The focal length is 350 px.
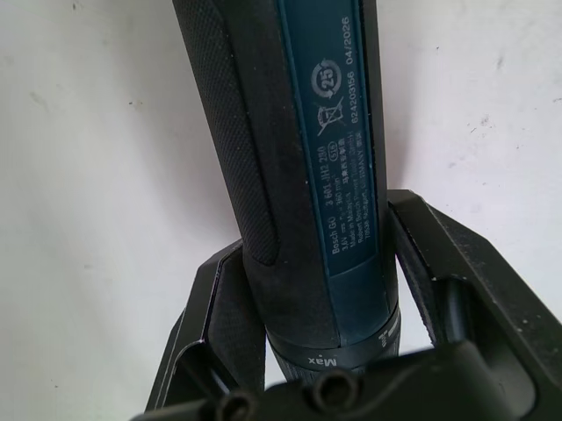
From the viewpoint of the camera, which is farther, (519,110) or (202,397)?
(519,110)

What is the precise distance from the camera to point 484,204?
0.110 meters

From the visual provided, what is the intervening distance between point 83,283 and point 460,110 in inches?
5.38

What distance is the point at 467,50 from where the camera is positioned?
3.43 inches

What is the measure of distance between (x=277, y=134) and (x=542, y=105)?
81 millimetres

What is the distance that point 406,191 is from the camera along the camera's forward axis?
0.088 m

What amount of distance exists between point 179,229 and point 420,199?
0.071m

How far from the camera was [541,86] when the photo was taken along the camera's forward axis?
0.091 metres

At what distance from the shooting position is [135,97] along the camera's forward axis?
88 millimetres

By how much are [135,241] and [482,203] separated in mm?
113

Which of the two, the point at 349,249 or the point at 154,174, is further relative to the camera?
the point at 154,174

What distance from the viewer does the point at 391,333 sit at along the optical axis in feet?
0.293

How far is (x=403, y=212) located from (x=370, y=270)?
0.049ft

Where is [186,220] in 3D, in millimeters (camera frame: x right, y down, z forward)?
(-30, 4, 107)

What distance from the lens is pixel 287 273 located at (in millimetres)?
74

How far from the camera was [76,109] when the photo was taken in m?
0.091

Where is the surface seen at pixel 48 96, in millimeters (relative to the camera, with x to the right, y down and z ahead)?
(-61, -29, 90)

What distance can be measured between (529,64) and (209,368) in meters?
0.107

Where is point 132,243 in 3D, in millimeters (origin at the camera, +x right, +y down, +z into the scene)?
(-50, 12, 114)

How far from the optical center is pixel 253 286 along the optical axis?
83mm
